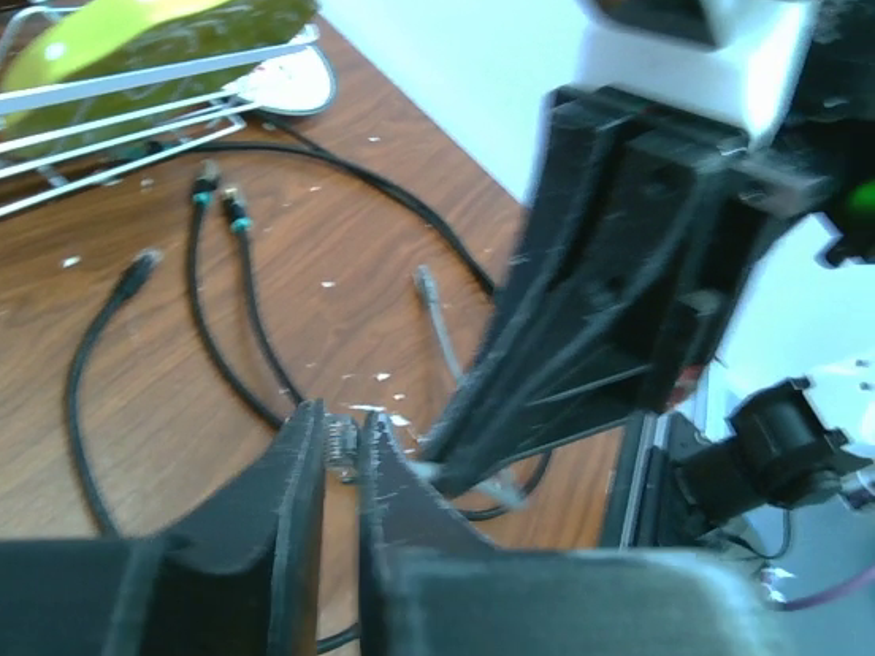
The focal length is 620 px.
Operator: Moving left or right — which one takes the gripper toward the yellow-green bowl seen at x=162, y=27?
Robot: left
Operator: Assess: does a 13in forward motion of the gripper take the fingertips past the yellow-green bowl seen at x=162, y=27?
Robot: Yes
